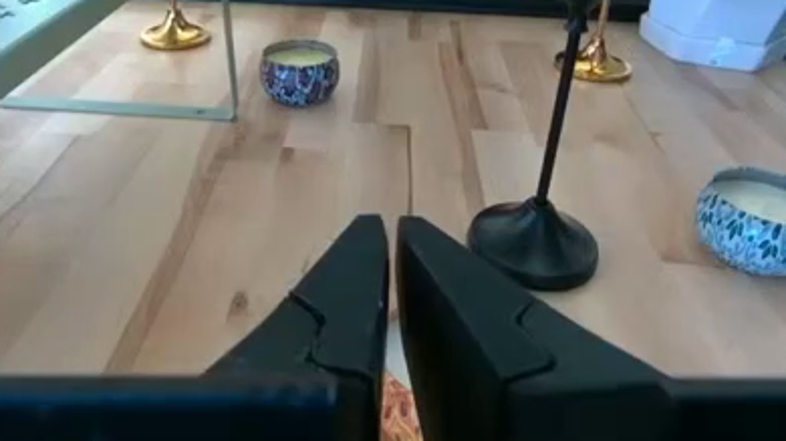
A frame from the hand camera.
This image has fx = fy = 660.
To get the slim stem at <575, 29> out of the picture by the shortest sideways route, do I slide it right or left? right
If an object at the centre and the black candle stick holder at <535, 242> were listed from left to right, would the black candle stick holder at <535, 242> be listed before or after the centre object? after
